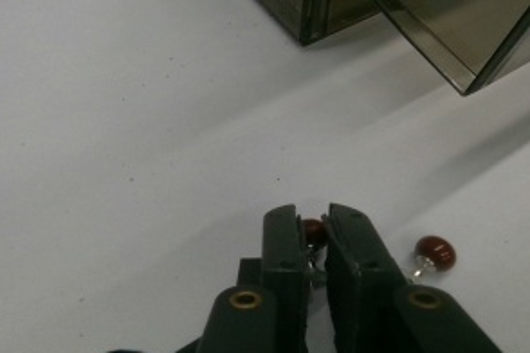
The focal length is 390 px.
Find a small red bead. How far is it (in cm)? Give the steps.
Location: (435, 247)
Opposite edges: (422, 239), (453, 264)
Size in the image = √((453 - 422)² + (264 - 239)²) = 40 px
Real size ≈ 1.1 cm
Distance from the camera = focal length × real size / size in the image = 390 × 1.1 / 40 = 10.7 cm
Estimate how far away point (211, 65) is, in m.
0.149
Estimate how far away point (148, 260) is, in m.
0.115
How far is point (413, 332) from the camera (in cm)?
6.1
